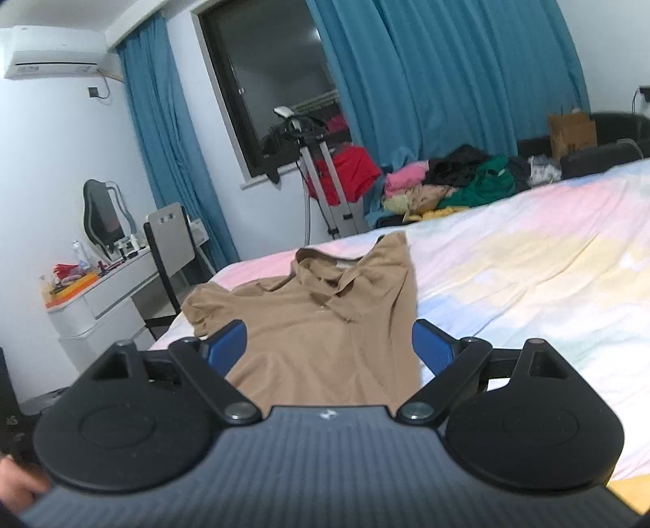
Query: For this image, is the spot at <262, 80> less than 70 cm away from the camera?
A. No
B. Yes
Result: A
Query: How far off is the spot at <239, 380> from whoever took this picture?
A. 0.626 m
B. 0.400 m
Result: B
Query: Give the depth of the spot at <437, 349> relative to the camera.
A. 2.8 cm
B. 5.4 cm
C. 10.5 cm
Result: C
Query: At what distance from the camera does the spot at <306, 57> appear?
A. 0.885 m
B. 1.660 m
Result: B
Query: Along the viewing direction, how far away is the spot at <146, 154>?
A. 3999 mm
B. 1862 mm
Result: B
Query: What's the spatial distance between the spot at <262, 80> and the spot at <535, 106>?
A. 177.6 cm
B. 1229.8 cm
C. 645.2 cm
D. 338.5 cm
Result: A
